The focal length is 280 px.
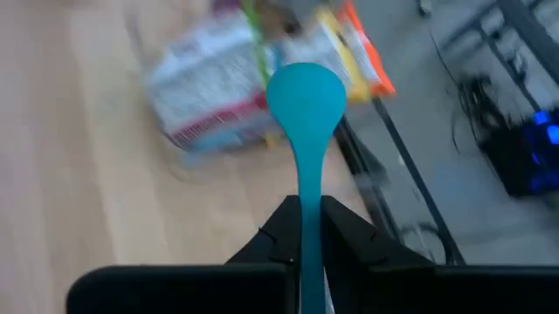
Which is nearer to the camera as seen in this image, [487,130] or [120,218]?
[120,218]

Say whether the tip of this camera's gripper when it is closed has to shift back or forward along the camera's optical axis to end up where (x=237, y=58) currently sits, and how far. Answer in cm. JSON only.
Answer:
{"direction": "forward", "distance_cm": 15.5}

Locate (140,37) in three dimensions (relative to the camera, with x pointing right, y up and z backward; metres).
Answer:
(-0.180, 0.156, -0.359)

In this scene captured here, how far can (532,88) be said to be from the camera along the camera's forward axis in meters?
2.050

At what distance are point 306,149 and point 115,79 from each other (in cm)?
31.0

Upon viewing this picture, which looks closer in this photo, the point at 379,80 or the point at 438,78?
the point at 379,80

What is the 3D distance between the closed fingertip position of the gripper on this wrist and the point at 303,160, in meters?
0.018

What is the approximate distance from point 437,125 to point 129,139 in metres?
2.015

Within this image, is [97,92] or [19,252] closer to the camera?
[19,252]

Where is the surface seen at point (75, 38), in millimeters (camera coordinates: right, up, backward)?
(-240, 140, -326)

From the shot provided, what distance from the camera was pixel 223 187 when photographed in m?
0.323

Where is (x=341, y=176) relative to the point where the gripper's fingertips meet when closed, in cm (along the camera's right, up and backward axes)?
(7.4, -0.7, -28.4)

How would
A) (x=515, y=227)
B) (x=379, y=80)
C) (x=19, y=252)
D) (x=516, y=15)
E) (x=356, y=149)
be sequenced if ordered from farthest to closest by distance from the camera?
1. (x=516, y=15)
2. (x=515, y=227)
3. (x=356, y=149)
4. (x=379, y=80)
5. (x=19, y=252)

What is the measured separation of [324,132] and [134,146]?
26.2cm

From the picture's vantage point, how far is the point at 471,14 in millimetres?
2342

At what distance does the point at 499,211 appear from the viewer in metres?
1.769

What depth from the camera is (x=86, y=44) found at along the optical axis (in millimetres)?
328

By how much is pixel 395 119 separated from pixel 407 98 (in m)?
0.263

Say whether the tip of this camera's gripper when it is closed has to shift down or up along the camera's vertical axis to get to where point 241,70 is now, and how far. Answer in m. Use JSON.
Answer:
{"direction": "up", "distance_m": 0.101}

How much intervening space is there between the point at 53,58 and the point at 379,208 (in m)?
0.429

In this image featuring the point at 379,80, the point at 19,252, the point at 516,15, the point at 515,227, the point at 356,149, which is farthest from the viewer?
the point at 516,15

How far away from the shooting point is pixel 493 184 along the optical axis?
1.857 m

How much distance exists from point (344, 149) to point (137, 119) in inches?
10.75

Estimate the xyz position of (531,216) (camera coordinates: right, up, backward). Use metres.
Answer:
(1.675, -0.389, -1.869)

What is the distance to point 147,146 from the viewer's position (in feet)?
1.015

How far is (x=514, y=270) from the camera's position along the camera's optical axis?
0.035 m

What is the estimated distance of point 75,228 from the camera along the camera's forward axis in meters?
0.256
